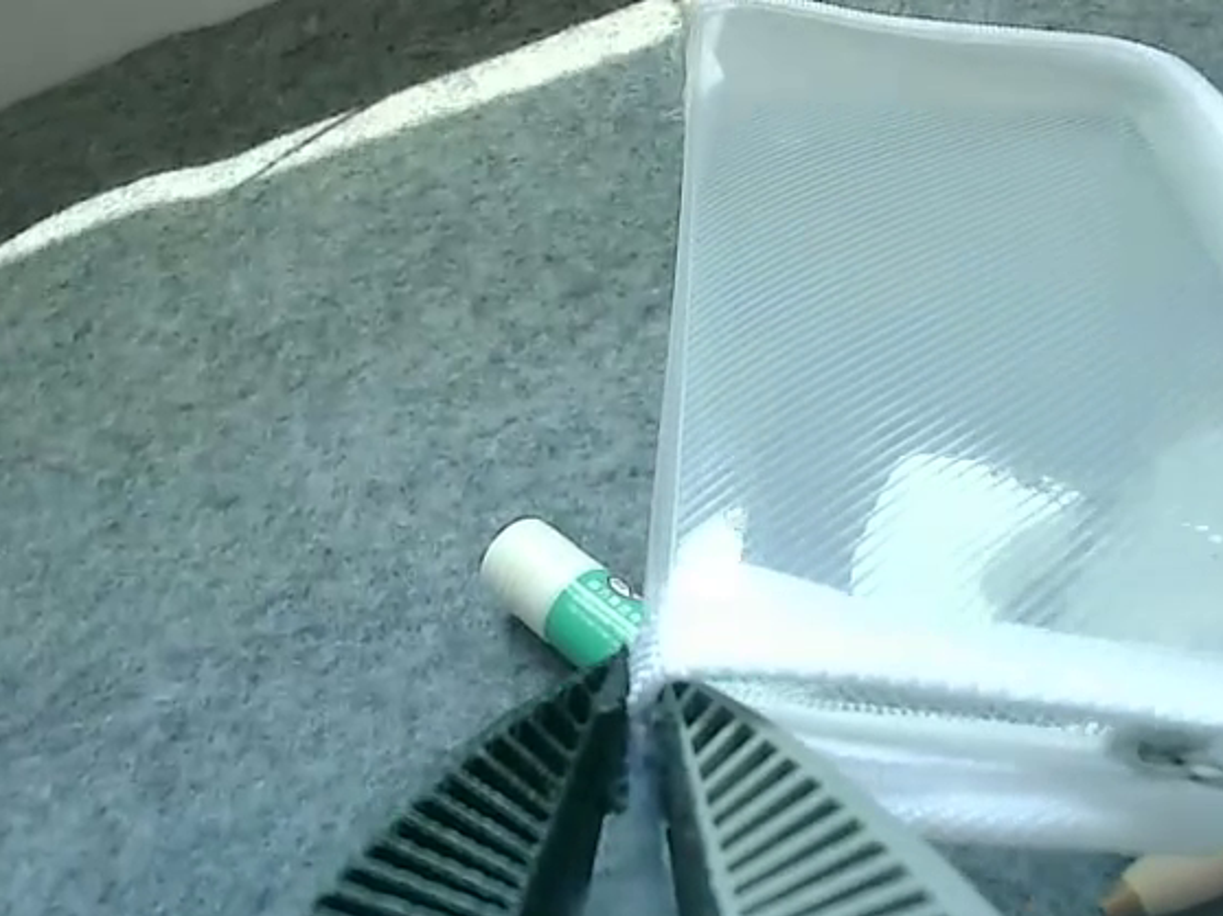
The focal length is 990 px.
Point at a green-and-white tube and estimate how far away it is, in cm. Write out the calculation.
Pixel: (540, 575)
Opposite edges: (532, 627), (588, 557)
Size in the image = sqrt((588 - 532)^2 + (627 - 557)^2) = 90 px
Real size: about 1.9 cm
Distance from the camera = focal length * real size / size in the image = 990 * 1.9 / 90 = 20.9 cm
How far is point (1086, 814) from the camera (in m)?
0.131
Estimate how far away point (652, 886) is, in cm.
18.2
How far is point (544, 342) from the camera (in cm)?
26.4
